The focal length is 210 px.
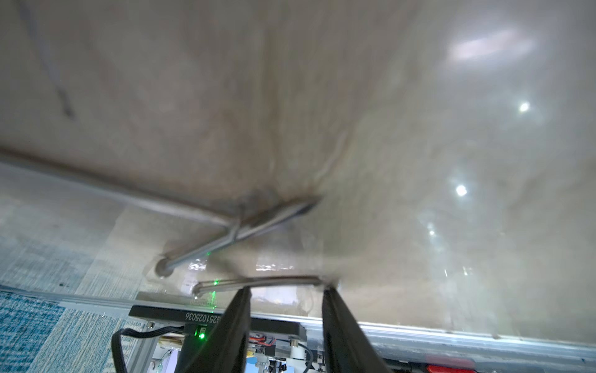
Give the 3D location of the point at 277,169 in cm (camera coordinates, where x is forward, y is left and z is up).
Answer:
(3.7, 0.2, 0.2)

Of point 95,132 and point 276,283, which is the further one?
point 276,283

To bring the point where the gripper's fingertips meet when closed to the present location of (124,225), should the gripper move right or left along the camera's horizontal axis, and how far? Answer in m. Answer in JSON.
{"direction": "left", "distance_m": 0.048}

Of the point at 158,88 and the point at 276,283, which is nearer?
the point at 158,88

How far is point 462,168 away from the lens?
36mm

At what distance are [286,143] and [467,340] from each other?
235 mm

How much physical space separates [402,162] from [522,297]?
0.289 ft

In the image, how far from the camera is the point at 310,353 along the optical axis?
334mm

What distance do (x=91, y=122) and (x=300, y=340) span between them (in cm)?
24.4

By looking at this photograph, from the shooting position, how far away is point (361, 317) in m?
0.140

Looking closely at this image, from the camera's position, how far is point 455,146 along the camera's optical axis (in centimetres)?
3.3

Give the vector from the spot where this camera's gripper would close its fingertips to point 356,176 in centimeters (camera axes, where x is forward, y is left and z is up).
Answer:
(-5.8, -1.1, 5.1)

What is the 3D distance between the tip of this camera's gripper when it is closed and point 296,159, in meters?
0.080

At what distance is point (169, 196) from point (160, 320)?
0.821 feet

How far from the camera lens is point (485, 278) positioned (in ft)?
0.209

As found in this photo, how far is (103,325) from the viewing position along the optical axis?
0.481m

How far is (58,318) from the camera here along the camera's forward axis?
1.362ft

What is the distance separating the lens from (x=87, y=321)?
17.92 inches

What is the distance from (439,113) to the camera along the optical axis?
3.0cm

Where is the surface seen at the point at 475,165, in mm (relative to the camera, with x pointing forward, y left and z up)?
(35, -31, 3)

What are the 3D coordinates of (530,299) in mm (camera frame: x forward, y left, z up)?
(77, -88, -40)

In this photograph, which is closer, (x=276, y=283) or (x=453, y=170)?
(x=453, y=170)

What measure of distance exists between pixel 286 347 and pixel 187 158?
327mm
